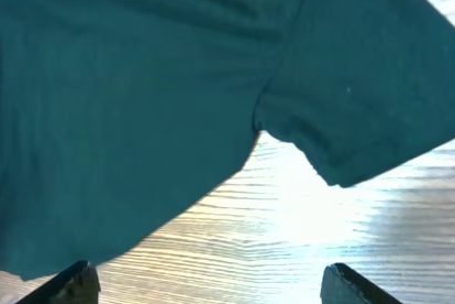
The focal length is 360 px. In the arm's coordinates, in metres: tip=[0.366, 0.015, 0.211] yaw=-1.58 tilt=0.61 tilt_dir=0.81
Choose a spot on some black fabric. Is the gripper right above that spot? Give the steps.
Black fabric: at (152, 56)
Where the gripper would land: (333, 187)
Gap right in the picture ≈ -0.184 m
Gap up in the picture ≈ 0.126 m
Picture right, in the arm's axes = (cos(yaw), sin(yaw)) = (cos(-1.58), sin(-1.58)) = (-0.009, -1.000)
Picture up, in the arm's axes = (-sin(yaw), cos(yaw)) = (1.000, -0.009)
Move = gap right · picture right + gap up · picture up = -0.184 · (-0.009, -1.000) + 0.126 · (1.000, -0.009) = (0.128, 0.183) m
New position = tip + move = (0.366, 0.015) + (0.128, 0.183) = (0.494, 0.198) m
Length of the move = √(0.128² + 0.183²) = 0.223 m
Lined up (within 0.02 m)? 0.223 ≥ 0.02, so no
